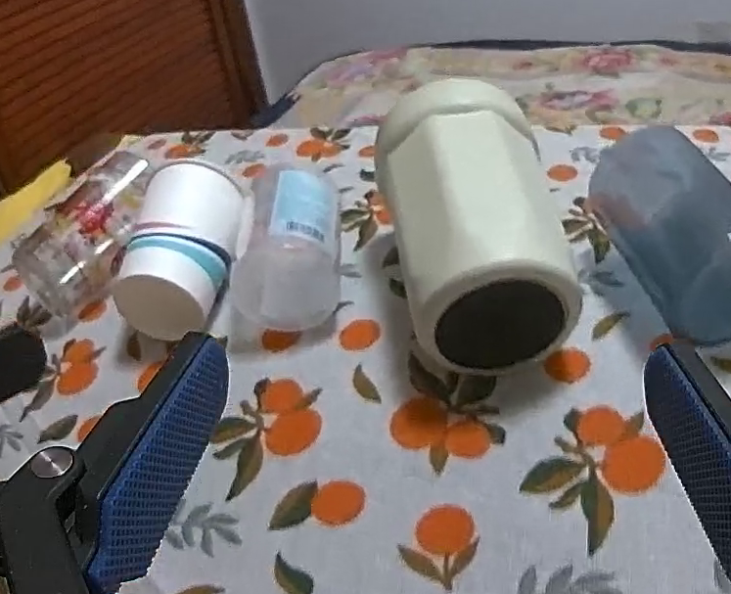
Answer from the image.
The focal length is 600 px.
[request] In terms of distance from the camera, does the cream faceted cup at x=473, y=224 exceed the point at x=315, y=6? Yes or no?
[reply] No.
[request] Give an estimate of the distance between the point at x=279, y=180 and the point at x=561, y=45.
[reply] roughly 1270 millimeters
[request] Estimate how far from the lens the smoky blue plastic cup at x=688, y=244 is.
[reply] Its depth is about 225 millimeters.
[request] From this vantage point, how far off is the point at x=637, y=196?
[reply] The depth is 258 millimeters.
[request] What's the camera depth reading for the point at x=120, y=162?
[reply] That's 366 millimeters.
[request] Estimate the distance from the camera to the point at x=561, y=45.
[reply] Maybe 1332 millimeters.
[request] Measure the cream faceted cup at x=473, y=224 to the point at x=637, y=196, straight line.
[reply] Close to 91 millimeters.
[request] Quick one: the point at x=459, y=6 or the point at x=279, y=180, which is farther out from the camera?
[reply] Farther: the point at x=459, y=6
